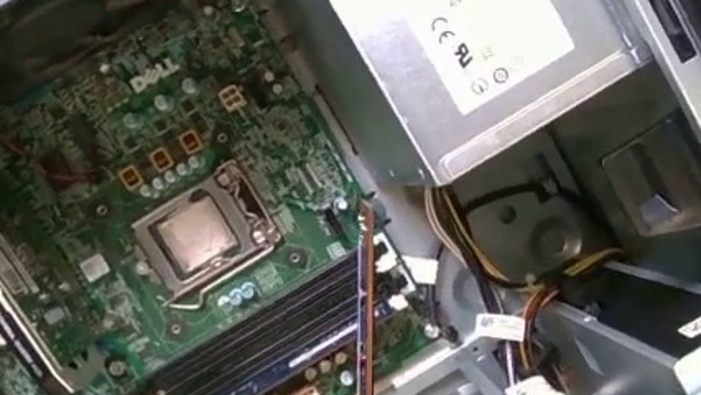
Which side of the motherboard at (117, 250) would you tap to send it away from the middle of the picture, left or right?
Right

If you read the photo like a line of English text, does the motherboard at (117, 250) come after or before the middle?
Before

Would a gripper starting at the right edge of the image have more or less risk of hitting the processor socket than one at the left edge?
Less

